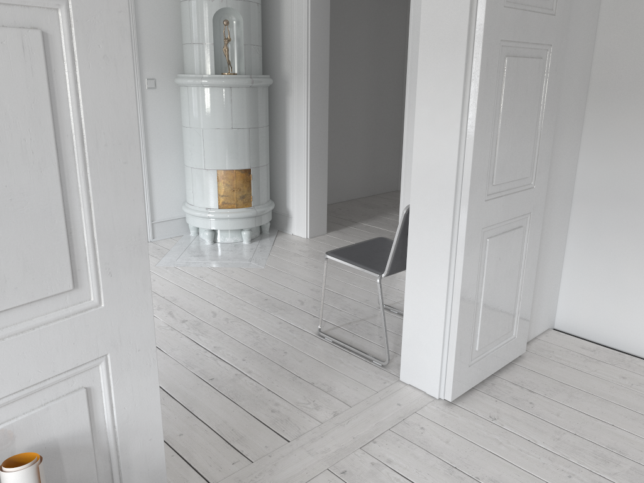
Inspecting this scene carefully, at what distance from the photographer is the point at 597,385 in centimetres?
257

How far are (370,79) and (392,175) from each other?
1202mm

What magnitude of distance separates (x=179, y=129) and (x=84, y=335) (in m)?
3.71

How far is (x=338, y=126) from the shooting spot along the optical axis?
19.4 feet

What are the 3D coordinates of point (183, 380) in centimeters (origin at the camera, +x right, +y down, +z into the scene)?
(-64, 65, 257)

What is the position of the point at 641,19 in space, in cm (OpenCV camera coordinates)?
(149, -102, 260)

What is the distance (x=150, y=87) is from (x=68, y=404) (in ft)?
12.0

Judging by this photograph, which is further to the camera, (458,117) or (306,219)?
(306,219)

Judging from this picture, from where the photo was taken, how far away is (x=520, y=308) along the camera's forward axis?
267cm

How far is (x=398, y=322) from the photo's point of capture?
3193 mm

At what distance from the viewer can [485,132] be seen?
2107 mm

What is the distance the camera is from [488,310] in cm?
244

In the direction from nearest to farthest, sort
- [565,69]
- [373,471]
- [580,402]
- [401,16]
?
[373,471] → [580,402] → [565,69] → [401,16]

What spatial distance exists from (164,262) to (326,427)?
7.64 ft

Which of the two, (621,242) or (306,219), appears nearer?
(621,242)

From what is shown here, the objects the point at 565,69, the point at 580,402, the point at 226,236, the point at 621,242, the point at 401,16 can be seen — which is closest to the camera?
the point at 580,402

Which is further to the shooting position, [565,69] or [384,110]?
[384,110]

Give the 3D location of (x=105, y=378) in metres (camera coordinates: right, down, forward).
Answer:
(-0.48, 0.31, 1.23)

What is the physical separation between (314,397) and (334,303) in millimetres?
1056

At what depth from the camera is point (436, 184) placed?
7.34ft

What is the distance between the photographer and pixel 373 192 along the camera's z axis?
654 cm

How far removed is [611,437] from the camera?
86.8 inches

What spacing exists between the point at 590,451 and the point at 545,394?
399 millimetres
